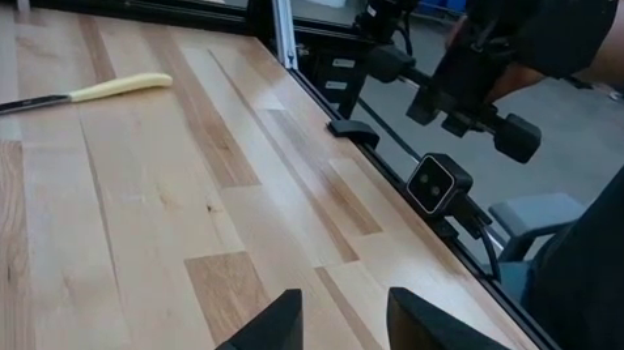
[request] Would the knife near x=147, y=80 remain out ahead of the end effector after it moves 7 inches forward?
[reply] yes
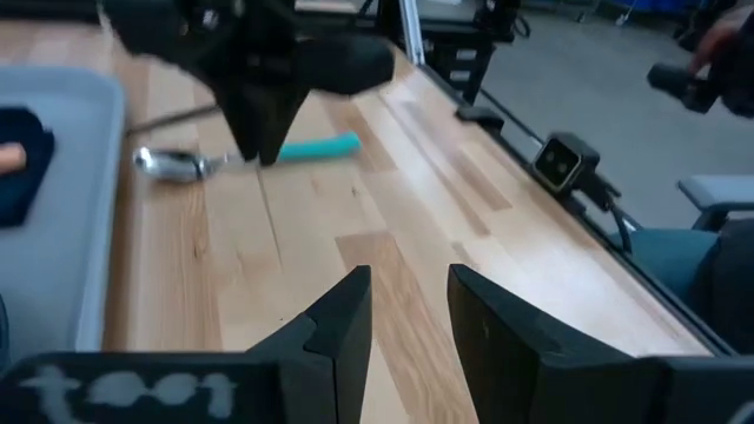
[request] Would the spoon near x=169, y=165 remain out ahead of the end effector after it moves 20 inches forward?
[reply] no
